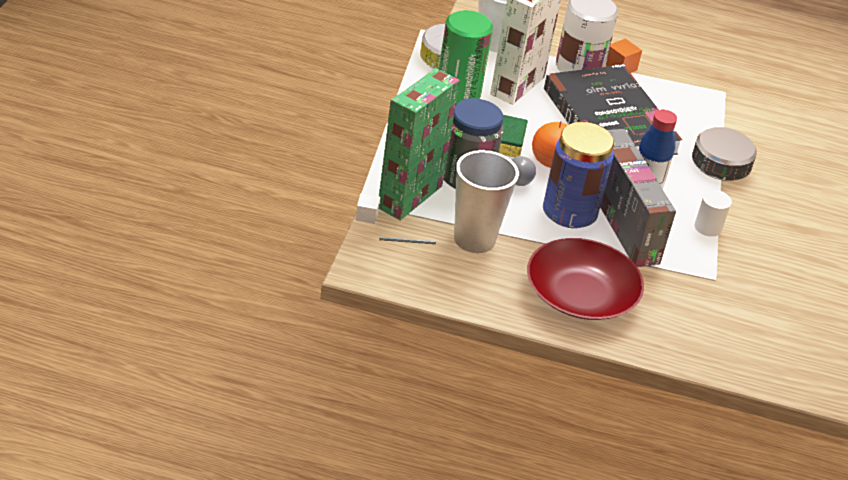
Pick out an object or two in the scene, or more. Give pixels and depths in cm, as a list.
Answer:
- cup [482, 198]: 173.4 cm
- jar [578, 175]: 179.9 cm

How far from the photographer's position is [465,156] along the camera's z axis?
176.5 centimetres

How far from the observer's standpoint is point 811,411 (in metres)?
1.67

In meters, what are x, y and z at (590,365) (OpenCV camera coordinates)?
(0.197, 0.149, 1.705)

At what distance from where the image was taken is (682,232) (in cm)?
188.3

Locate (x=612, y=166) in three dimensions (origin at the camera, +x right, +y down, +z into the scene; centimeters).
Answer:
(24.2, -9.4, 185.0)

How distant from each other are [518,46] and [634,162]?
10.64 inches

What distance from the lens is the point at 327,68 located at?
10.690ft

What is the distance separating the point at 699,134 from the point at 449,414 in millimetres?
761

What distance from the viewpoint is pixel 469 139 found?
6.008ft

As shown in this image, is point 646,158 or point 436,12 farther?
point 436,12

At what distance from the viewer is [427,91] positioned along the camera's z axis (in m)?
1.76

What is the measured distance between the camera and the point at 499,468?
243.2 centimetres

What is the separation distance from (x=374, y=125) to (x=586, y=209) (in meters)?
1.33

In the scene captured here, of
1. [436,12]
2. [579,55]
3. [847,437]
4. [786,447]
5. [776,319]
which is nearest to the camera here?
[847,437]

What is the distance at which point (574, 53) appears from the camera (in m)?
2.09

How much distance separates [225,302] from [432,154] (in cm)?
94.1

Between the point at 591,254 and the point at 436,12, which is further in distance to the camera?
the point at 436,12
